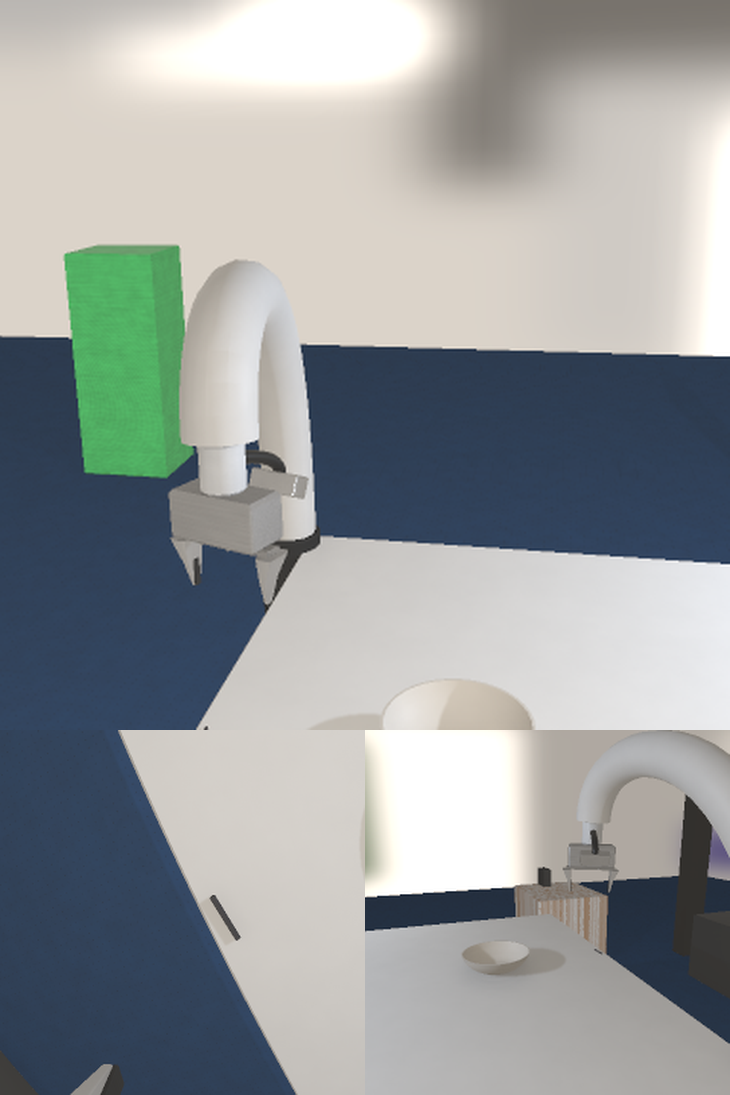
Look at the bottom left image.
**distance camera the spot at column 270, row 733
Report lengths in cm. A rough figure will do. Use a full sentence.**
The depth of the spot at column 270, row 733 is 21 centimeters.

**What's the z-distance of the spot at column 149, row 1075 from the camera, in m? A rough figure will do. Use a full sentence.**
The spot at column 149, row 1075 appears at a camera distance of 1.24 meters.

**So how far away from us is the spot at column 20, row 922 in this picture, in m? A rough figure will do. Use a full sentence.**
The camera sees the spot at column 20, row 922 at a depth of 1.09 meters.

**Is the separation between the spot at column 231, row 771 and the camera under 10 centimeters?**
no

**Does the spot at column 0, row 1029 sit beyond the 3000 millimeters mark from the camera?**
no

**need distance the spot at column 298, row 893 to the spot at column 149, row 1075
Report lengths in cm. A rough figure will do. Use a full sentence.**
The real-world distance between the spot at column 298, row 893 and the spot at column 149, row 1075 is approximately 115 centimeters.

